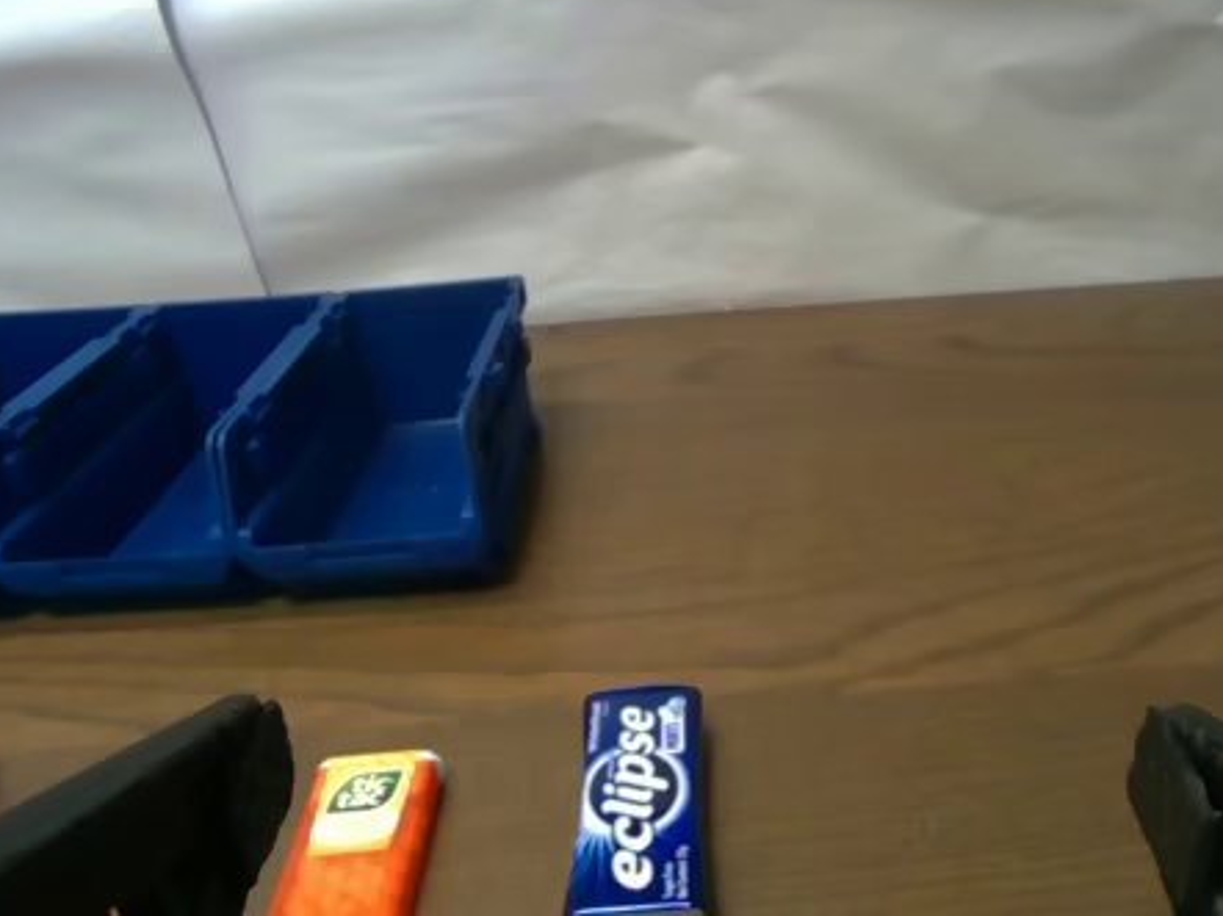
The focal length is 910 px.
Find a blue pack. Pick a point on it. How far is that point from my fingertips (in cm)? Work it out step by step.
Where the fingertips would meet: pixel (722, 704), depth ≈ 9.9 cm
Blue pack: pixel (643, 848), depth ≈ 24.9 cm
Ahead = object depth − fingertip depth = 24.9 − 9.9 = 15.0 cm
Right of the fingertips ≈ -2.2 cm
Down from the fingertips ≈ 8.6 cm
Total distance = √(ahead² + right² + down²) = √(15.0² + (-2.2)² + 8.6²) = 17.4 cm
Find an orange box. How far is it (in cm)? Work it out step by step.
Pixel: (352, 875)
Edges: (302, 823), (427, 849)
Apparent span = √((427 − 302)² + (849 − 823)²) = 128 px
Real span ≈ 3.9 cm
Distance = focal length × real span ÷ apparent span = 910 × 3.9 ÷ 128 = 27.7 cm
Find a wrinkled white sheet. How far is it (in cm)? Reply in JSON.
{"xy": [679, 114], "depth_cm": 55.2}
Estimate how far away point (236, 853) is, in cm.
8.7
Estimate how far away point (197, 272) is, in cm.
58.9
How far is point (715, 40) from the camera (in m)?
0.531
